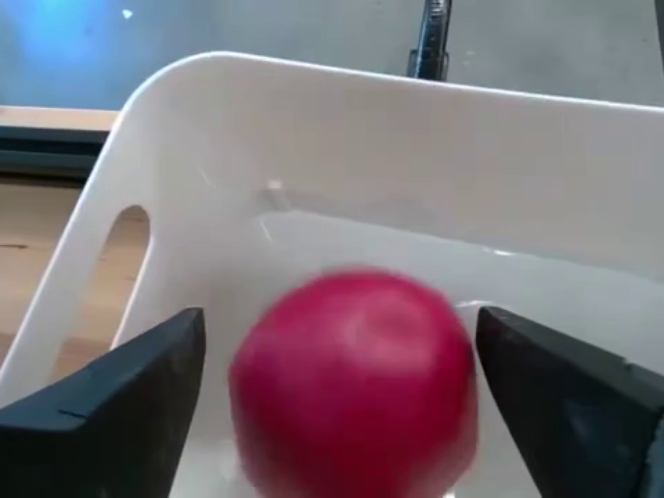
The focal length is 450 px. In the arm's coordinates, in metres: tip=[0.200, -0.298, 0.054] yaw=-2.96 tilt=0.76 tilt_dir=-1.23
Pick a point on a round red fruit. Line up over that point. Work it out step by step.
Round red fruit: at (356, 381)
Where the gripper would land: (350, 326)
Offset right in the picture ~ 0.002 m
Offset up in the picture ~ -0.014 m
Picture right, in the arm's axes = (cos(yaw), sin(yaw)) = (cos(-2.96), sin(-2.96)) = (-0.984, -0.181)
Picture up, in the arm's axes = (-sin(yaw), cos(yaw)) = (0.181, -0.984)
Move = offset right * picture right + offset up * picture up = 0.002 * (-0.984, -0.181) + (-0.014) * (0.181, -0.984) = (-0.005, 0.013) m
Goal = tip + move = (0.200, -0.298) + (-0.005, 0.013) = (0.195, -0.285) m
Length of the move = sqrt((-0.005)**2 + 0.013**2) = 0.014 m
Already lined up (within 0.02 m)? 0.014 < 0.02, so yes
